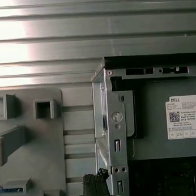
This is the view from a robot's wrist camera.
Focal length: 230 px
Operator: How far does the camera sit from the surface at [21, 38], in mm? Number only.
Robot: 372
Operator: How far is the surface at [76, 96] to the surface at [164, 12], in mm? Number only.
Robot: 211
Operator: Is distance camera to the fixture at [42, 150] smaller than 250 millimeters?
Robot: No
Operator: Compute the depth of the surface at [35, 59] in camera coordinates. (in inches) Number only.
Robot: 14.7
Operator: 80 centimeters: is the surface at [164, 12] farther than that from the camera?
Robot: No
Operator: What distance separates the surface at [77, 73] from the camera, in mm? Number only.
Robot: 379
